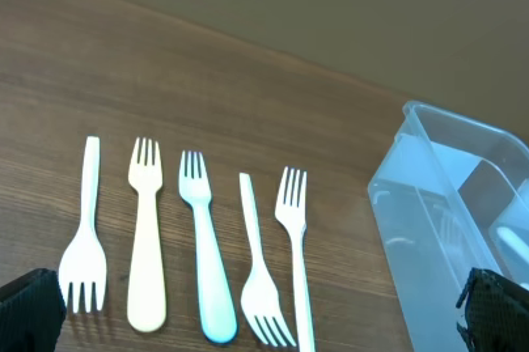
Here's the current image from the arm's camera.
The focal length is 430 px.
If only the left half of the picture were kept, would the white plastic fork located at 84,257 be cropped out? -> no
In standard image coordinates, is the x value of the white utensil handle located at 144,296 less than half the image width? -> yes
